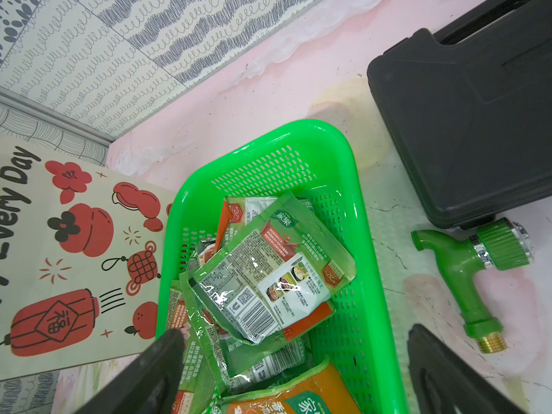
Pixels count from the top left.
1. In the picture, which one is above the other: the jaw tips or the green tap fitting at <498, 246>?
The green tap fitting at <498, 246>.
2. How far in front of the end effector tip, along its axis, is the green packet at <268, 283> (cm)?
Approx. 14 centimeters.
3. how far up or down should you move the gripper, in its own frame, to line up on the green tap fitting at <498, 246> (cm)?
Down 3 centimeters.
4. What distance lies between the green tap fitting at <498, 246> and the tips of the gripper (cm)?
Approx. 20 centimeters.
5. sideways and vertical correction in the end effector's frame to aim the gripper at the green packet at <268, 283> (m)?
Left 0.03 meters / down 0.11 meters.
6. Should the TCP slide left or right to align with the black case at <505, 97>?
Right.
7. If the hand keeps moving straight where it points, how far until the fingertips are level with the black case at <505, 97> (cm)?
Approx. 15 centimeters.
